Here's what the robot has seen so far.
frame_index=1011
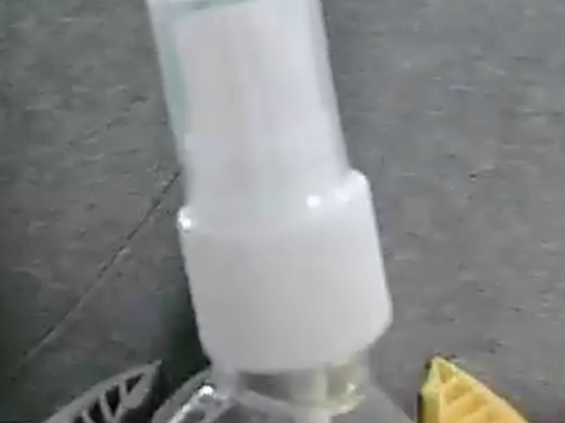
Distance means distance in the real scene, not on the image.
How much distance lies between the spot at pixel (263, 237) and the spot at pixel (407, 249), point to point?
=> 210 millimeters.
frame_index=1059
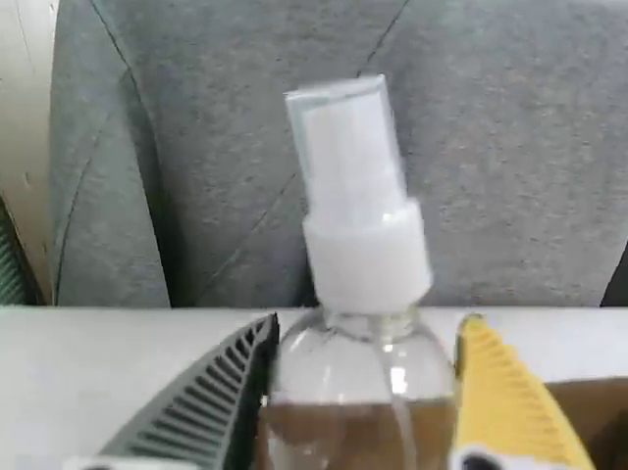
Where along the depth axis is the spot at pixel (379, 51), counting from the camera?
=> 231 millimeters.
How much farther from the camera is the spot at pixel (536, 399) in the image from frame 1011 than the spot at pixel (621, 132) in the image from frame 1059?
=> 71 millimeters.
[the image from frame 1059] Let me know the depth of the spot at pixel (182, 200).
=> 285 millimeters.
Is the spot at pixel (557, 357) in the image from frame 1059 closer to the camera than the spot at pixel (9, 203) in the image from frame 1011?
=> Yes.
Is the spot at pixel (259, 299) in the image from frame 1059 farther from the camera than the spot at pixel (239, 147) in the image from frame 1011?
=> Yes.
